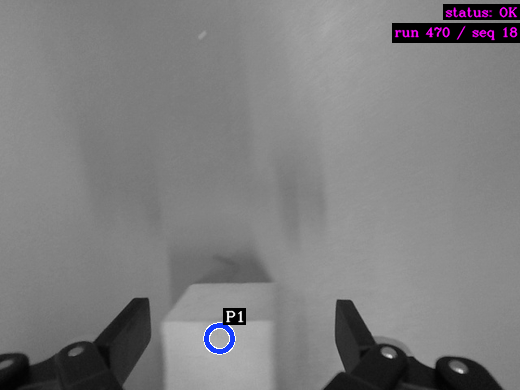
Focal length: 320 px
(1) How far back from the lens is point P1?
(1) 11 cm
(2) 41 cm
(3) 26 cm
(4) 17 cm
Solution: (4)
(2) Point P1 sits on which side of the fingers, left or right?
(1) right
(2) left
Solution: (2)
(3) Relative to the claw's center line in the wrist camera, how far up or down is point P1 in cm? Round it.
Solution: Down by 1 cm
